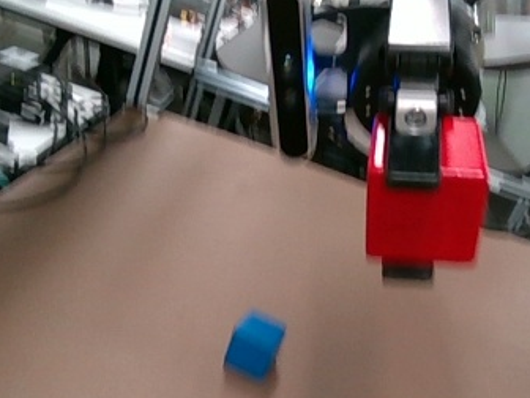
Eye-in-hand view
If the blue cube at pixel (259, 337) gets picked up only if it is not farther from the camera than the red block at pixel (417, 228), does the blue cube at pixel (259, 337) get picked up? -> No.
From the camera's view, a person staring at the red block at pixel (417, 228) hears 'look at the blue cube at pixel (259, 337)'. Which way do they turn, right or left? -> Left.
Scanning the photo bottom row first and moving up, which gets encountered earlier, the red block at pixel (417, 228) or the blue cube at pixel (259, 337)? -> The blue cube.
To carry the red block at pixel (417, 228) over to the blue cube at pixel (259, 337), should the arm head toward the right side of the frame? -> No.
